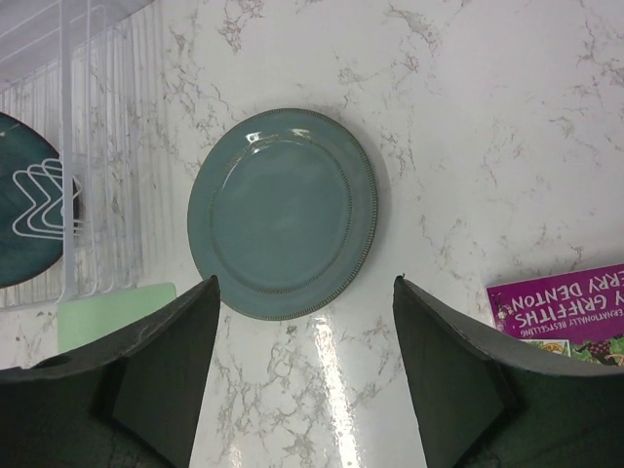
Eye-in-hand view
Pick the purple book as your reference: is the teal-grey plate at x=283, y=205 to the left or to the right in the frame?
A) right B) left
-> B)
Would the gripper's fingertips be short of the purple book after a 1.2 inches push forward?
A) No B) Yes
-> B)
